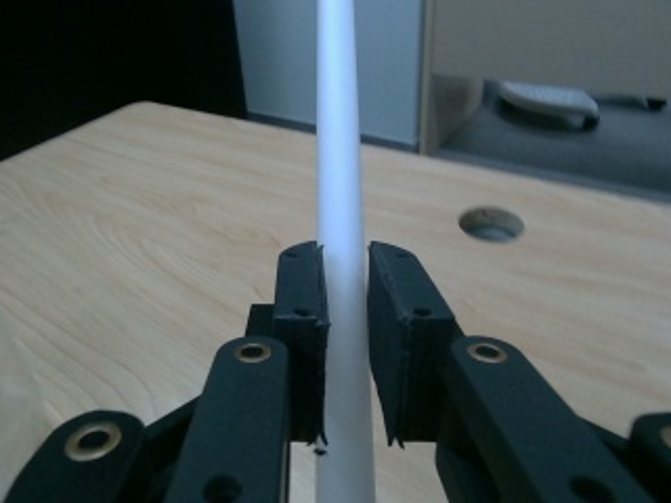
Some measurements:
Is the white straw nearer to the camera than the point at x=9, y=116, or the other way round? Answer "unknown" if you can't see it.
=> white straw
Can you tell me which is farther away, the point at x=347, y=399 or the point at x=275, y=130?
=> point at x=275, y=130
